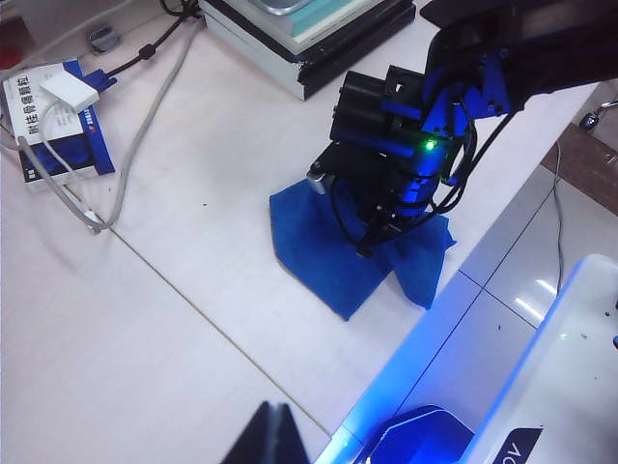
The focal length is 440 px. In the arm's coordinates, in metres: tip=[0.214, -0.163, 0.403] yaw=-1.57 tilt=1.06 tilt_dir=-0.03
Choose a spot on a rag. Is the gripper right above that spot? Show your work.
Rag: at (328, 251)
Spot straight below the gripper: below the image
Error right in the image ≈ 0.042 m
Error up in the image ≈ 0.245 m
Image right, in the arm's axes = (cos(yaw), sin(yaw)) = (cos(-1.57), sin(-1.57)) = (0.001, -1.000)
Image up, in the arm's axes = (-sin(yaw), cos(yaw)) = (1.000, 0.001)
Move = error right * image right + error up * image up = 0.042 * (0.001, -1.000) + 0.245 * (1.000, 0.001) = (0.245, -0.042) m
Goal = tip + move = (0.214, -0.163) + (0.245, -0.042) = (0.459, -0.205) m
Length of the move = sqrt(0.245^2 + (-0.042)^2) = 0.249 m
Lined up (within 0.02 m)? 0.249 >= 0.02, so no
